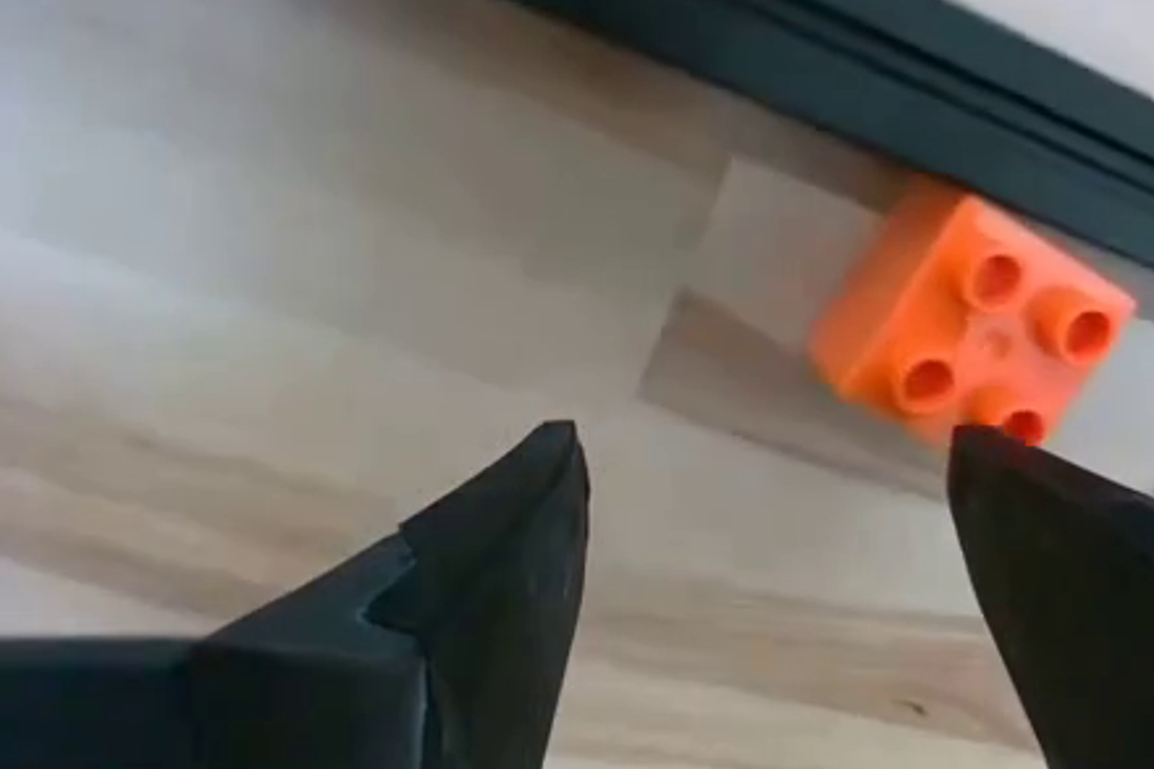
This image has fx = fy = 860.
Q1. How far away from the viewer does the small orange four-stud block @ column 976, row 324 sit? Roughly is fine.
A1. It's roughly 12cm from the lens.

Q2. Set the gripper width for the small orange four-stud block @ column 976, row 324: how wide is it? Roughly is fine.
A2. That'd be about 4cm.

